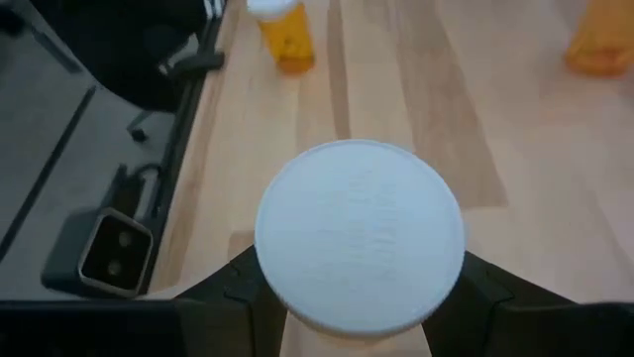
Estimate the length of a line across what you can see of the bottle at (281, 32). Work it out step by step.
True size ≈ 4.0 cm
Edges: (265, 41), (307, 19)
Apparent size = √((307 − 265)² + (41 − 19)²) = 47 px
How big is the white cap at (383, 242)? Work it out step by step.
True size ≈ 4.1 cm
Edges: (257, 217), (463, 258)
Apparent size = √((463 − 257)² + (258 − 217)²) = 210 px
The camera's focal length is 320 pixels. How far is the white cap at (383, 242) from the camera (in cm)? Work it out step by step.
Depth = focal length × true size / apparent size = 320 × 4.1 / 210 = 6.2 cm
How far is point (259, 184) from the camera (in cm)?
23.8
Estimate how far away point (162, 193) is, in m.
0.253
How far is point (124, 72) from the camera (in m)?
1.044
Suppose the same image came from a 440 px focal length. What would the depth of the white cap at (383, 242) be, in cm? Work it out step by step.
Depth = focal length × true size / apparent size = 440 × 4.1 / 210 = 8.6 cm
